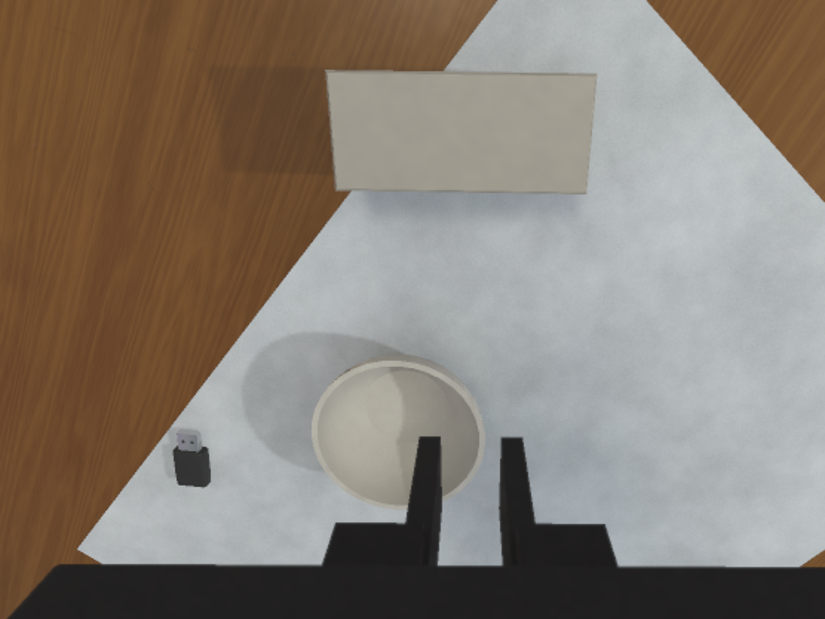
Would the gripper have to move left or right to meet the bowl @ column 389, row 428? -> From what I can see, left.
I need to know which of the plug @ column 192, row 459 and the block @ column 460, row 131 is closer to the gripper fingertips. -> The closer one is the block.
Work out how much the end effector should move sideways and vertically to point at the surface at column 665, row 561. -> Slide 125 mm right and 193 mm down.
